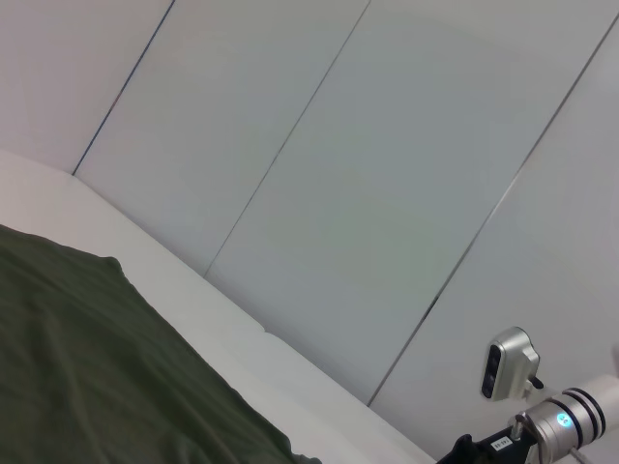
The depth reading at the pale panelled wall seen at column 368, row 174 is one thousand seven millimetres.
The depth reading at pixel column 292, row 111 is one thousand eighty-one millimetres.
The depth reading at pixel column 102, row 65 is one thousand one hundred fifty-one millimetres.
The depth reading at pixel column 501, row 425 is eight hundred sixty millimetres.
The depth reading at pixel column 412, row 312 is nine hundred thirty-nine millimetres.
